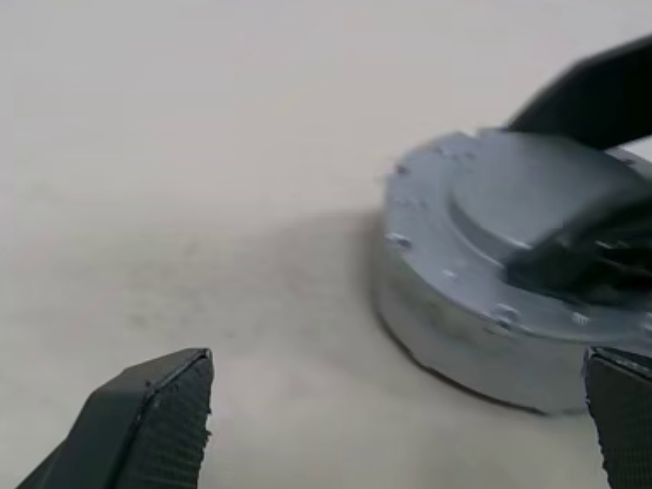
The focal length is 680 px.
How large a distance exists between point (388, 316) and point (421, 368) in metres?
0.017

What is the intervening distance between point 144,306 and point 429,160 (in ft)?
0.302

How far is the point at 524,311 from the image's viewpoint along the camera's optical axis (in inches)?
6.10

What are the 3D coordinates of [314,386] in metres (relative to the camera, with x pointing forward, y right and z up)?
(0.167, -0.003, -0.036)

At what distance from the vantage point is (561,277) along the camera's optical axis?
15.0 centimetres

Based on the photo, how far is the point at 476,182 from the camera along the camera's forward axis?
185 millimetres

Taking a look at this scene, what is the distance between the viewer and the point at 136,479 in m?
0.066

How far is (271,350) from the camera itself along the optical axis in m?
0.175

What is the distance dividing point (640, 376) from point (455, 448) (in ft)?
0.265

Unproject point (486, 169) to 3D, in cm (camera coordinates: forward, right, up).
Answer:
(19.1, 4.5, 2.1)

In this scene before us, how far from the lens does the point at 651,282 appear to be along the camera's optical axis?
13.9 centimetres

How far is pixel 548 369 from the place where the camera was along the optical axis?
157mm

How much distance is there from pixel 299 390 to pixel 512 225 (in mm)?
67

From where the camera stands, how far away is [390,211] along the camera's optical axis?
0.183m

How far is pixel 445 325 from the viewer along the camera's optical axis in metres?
0.164

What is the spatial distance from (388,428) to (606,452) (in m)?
0.071

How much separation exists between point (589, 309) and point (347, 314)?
2.61 inches

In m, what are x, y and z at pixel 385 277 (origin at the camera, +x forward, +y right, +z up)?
(0.183, 0.016, -0.009)
